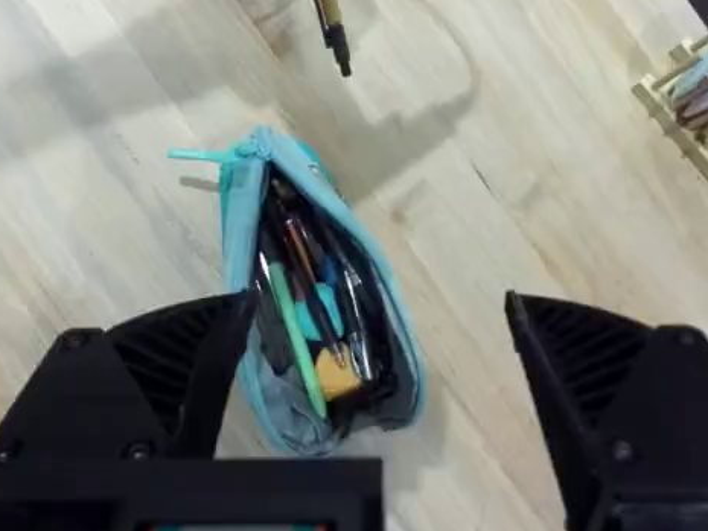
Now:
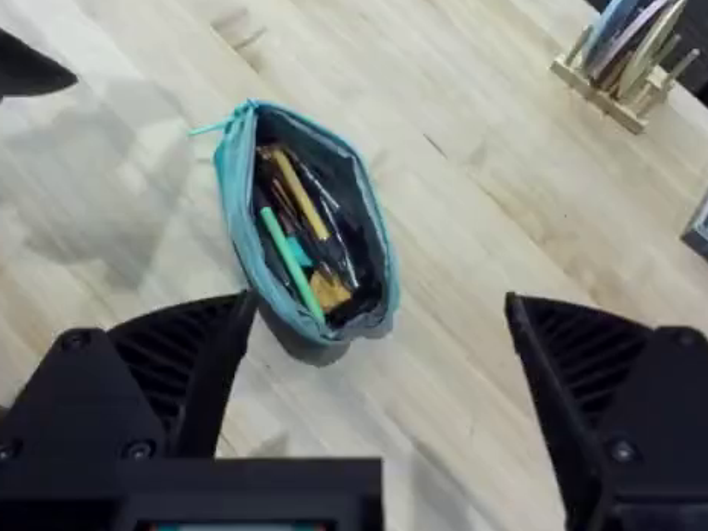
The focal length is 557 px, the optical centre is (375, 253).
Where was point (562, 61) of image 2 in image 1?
[648, 84]
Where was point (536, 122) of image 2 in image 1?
[604, 159]
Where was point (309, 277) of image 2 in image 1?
[315, 354]
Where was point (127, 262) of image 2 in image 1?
[101, 301]
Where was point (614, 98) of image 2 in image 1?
[701, 140]
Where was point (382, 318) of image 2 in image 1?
[398, 421]
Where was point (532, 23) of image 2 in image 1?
[620, 24]
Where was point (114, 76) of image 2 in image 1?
[99, 48]
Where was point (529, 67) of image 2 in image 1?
[605, 83]
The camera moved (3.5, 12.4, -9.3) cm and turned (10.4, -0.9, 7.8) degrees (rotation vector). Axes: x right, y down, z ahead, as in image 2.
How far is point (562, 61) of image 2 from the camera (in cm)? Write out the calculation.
Same point in image 1: (648, 84)
Lens distortion: small
With the camera's turn undone = (648, 84) rotated by (-10.4, 0.9, -7.8) degrees = (629, 154)
Disparity in y = 154 - 61 = 93 px
Pixels from centre = 154 - 253 = -99 px
Depth = (focal length * move down - pixels from centre * move ahead) / disparity = (557 * 12.4 - (-99) * (-9.3)) / 93 = (6906.8 - 920.7) / 93 = 5986.1 / 93 = 64.4 cm
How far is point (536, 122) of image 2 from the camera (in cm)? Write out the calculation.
Same point in image 1: (604, 159)
Lens distortion: small
With the camera's turn undone = (604, 159) rotated by (-10.4, 0.9, -7.8) degrees = (602, 230)
Disparity in y = 230 - 122 = 108 px
Pixels from centre = 230 - 253 = -23 px
Depth = (focal length * move down - pixels from centre * move ahead) / disparity = (557 * 12.4 - (-23) * (-9.3)) / 108 = (6906.8 - 213.9) / 108 = 6692.9 / 108 = 62.0 cm
